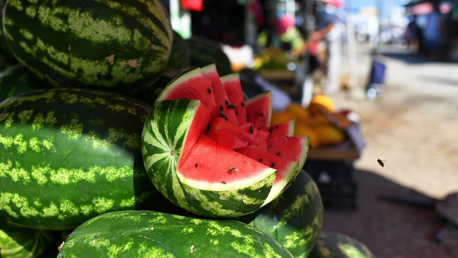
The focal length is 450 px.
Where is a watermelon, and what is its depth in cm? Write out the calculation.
Location: (167, 238)
Endpoints: (68, 236), (290, 254)
Span in pixels = sqrt((290 - 68)^2 + (254 - 236)^2) = 223 px
Actual span: about 36.7 cm
Depth = focal length * actual span / span in pixels = 450 * 36.7 / 223 = 74.1 cm
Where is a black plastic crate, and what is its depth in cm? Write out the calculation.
Location: (334, 183)
Endpoints: (315, 160), (353, 209)
Span in pixels = sqrt((353 - 315)^2 + (209 - 160)^2) = 62 px
Actual span: about 30.4 cm
Depth = focal length * actual span / span in pixels = 450 * 30.4 / 62 = 220.6 cm
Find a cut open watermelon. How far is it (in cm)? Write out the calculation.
Location: (217, 148)
Endpoints: (148, 115), (290, 183)
Span in pixels = sqrt((290 - 148)^2 + (183 - 115)^2) = 157 px
Actual span: about 25.8 cm
Depth = focal length * actual span / span in pixels = 450 * 25.8 / 157 = 73.9 cm
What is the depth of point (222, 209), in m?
0.729
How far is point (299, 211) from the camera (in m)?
0.923
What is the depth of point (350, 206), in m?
2.229
